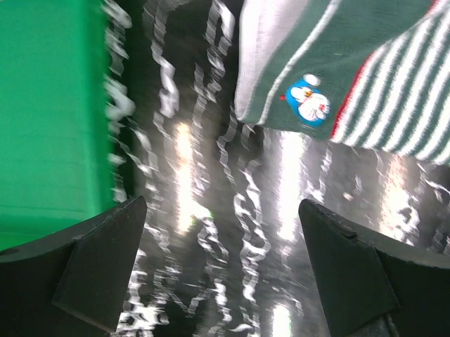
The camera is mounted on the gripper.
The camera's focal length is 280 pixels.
Which side of the frame should the arm head for if it wants to touch the striped towel at (352, 73): left or right?

right

In the camera image, does the striped strip at (274, 88) fail to be on the gripper's right?

no

Once the photo is flipped left to right, which side of the frame holds the striped towel at (352, 73), right or left?

left

